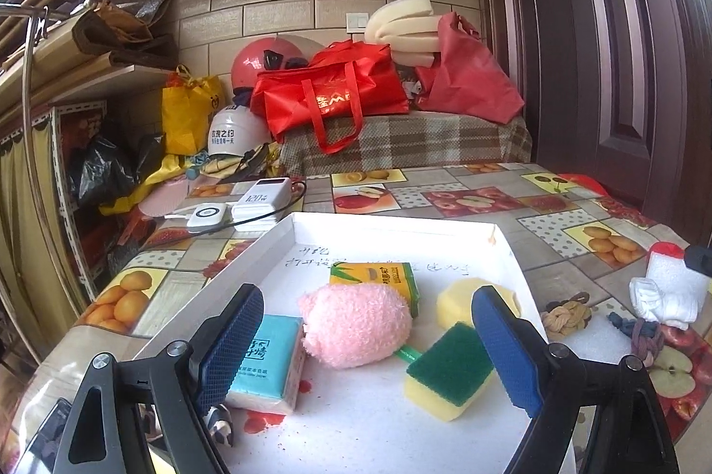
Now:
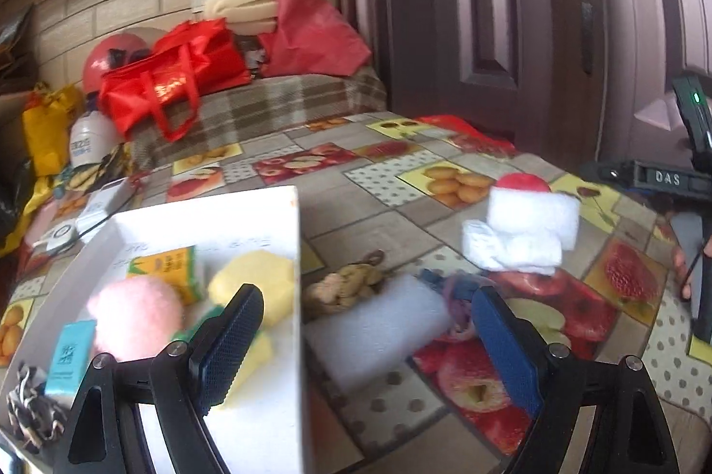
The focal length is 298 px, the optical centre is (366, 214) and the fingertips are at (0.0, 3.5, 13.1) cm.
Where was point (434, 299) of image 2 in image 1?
[621, 337]
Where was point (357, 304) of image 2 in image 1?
[571, 335]
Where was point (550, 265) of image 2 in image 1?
[687, 321]
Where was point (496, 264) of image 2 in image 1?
[653, 316]
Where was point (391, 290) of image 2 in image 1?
[591, 326]
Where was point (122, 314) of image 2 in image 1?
[355, 319]
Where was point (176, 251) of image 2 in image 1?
[390, 265]
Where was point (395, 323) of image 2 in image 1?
[601, 352]
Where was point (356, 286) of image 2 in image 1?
[578, 318]
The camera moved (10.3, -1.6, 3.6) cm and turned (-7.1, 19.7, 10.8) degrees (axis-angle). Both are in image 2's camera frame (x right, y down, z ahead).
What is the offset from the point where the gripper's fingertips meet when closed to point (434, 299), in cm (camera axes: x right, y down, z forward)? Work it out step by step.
Match in image 1: (621, 337)
Lens distortion: too large to triangulate
Estimated depth ≈ 18.6 cm
Right of the camera ≈ 4.4 cm
Down from the camera ≈ 5.6 cm
From the fingertips = (right, down, depth) - fingertips = (4.4, 5.6, 18.6) - (0.0, 3.5, 13.1) = (4.4, 2.1, 5.5) cm
Between the fingers? no
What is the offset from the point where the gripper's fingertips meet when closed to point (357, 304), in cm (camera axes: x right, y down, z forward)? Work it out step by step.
Match in image 1: (571, 335)
Lens distortion: too large to triangulate
Estimated depth ≈ 18.6 cm
Right of the camera ≈ -0.6 cm
Down from the camera ≈ 5.9 cm
From the fingertips = (right, down, depth) - fingertips = (-0.6, 5.9, 18.6) - (0.0, 3.5, 13.1) = (-0.6, 2.4, 5.5) cm
Between the fingers? no
